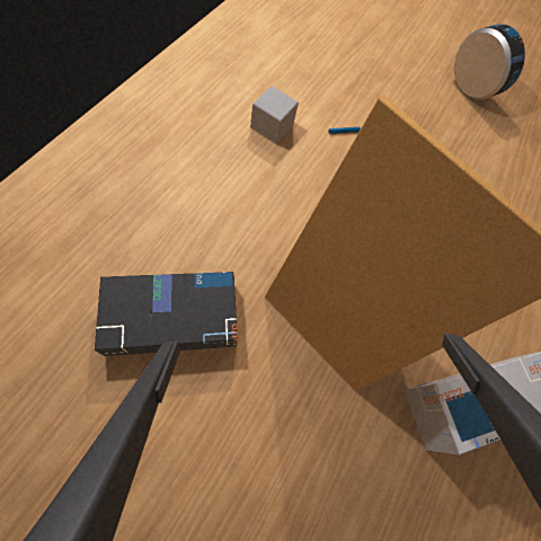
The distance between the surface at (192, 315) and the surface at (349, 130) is 30.3 centimetres.
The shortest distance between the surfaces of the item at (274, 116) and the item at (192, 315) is 18.3 centimetres.
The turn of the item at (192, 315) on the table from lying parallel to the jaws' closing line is 4°.
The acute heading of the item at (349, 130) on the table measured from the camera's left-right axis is 11°.
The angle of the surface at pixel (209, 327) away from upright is 90°.
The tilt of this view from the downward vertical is 23°.
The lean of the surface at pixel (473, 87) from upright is 0°.
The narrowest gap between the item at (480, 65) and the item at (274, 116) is 25.9 centimetres.
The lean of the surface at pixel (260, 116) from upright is 1°.
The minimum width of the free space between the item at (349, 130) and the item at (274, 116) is 4.4 centimetres.
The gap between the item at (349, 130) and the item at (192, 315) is 23.0 centimetres.
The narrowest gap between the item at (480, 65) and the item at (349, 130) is 18.2 centimetres.
